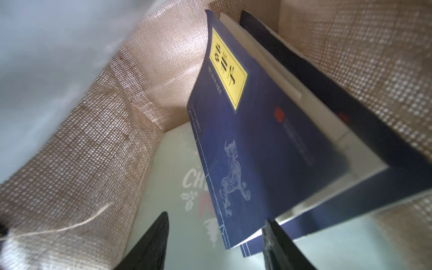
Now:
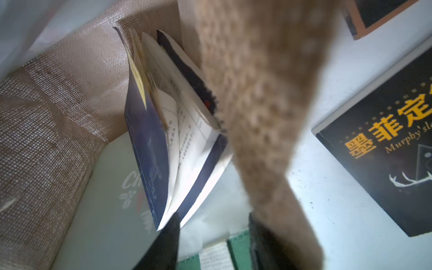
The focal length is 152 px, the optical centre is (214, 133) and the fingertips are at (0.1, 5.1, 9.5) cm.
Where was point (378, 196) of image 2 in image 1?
out of view
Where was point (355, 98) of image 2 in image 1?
out of view
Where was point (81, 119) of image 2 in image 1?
[143, 106]
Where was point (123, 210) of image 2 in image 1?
[186, 212]
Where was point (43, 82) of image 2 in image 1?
[115, 68]
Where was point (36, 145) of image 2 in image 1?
[113, 136]
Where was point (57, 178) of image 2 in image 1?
[129, 171]
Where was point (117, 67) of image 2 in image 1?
[184, 53]
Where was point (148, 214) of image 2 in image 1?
[212, 223]
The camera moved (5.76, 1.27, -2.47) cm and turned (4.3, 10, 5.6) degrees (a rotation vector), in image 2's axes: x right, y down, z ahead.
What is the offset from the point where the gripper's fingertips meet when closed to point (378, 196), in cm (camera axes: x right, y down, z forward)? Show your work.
Match in image 1: out of view, so can't triangulate
Depth ≈ 21.3 cm
Right of the camera ≈ 23.1 cm
Down from the camera ≈ 8.3 cm
From the fingertips = (right, down, depth) − fingertips = (23.1, 8.3, 21.3) − (0.1, 5.1, 9.5) = (23.0, 3.2, 11.8) cm
Between the fingers? no
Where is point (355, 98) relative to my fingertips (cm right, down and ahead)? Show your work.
Match in image 1: out of view, so can't triangulate
Depth ≈ 18.7 cm
Right of the camera ≈ 17.5 cm
Down from the camera ≈ -4.1 cm
From the fingertips = (right, down, depth) − fingertips = (17.5, -4.1, 18.7) − (0.1, 5.1, 9.5) = (17.4, -9.2, 9.2) cm
Between the fingers? no
